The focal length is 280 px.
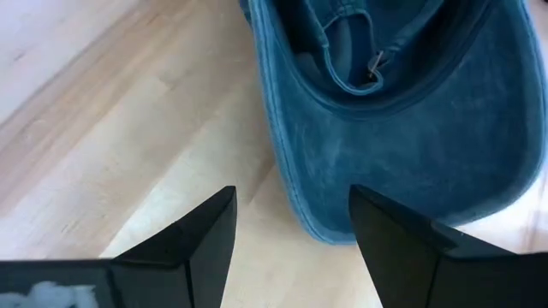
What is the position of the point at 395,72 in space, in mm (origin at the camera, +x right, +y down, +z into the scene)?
(79, -52, 177)

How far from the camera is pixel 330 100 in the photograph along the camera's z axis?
168 millimetres

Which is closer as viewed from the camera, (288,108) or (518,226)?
(288,108)

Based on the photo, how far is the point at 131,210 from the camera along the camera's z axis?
14.0cm

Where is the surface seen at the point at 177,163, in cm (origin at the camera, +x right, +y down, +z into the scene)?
(-5.2, 0.6, 15.2)

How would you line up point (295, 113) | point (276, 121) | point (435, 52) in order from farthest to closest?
point (435, 52) > point (295, 113) > point (276, 121)

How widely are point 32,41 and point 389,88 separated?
0.678ft

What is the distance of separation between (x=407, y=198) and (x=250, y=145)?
0.10 metres

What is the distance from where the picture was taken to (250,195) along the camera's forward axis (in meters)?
0.16

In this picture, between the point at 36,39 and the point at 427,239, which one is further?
the point at 36,39

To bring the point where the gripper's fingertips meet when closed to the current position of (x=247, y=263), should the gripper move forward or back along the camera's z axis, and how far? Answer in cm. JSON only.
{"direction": "forward", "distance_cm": 3.9}

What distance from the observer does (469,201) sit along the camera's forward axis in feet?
0.50

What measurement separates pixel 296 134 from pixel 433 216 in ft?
0.31

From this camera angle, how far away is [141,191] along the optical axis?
144 mm

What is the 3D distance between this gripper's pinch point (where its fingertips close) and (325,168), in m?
0.06

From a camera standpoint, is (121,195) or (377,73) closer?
(121,195)

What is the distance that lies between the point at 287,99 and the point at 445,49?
110 mm

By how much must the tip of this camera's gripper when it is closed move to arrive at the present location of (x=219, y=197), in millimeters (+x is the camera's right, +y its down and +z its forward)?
(-28, -4, -19)

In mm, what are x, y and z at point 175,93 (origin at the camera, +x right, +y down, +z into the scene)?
(-56, -35, 161)

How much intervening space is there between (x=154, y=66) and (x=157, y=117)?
0.03m

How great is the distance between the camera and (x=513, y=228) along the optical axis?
199 millimetres

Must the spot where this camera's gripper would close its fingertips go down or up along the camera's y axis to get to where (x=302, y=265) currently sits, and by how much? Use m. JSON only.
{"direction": "down", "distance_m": 0.045}

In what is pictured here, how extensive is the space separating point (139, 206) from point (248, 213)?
57 mm

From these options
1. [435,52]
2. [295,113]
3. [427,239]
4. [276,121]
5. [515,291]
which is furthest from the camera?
[435,52]

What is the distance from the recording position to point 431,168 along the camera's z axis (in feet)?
0.54

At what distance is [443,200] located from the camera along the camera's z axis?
6.22 inches

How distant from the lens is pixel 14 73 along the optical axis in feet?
0.46
